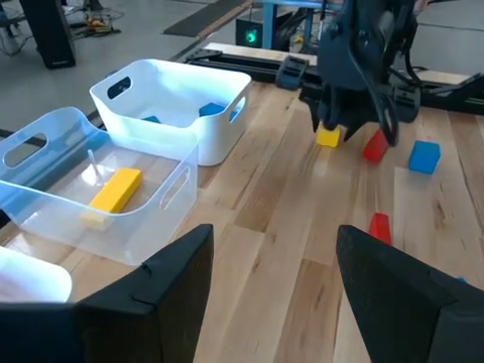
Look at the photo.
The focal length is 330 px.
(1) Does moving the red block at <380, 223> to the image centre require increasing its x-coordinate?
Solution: No
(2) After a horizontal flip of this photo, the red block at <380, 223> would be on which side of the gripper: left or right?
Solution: Left
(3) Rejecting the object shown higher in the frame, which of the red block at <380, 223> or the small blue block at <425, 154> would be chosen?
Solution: The red block
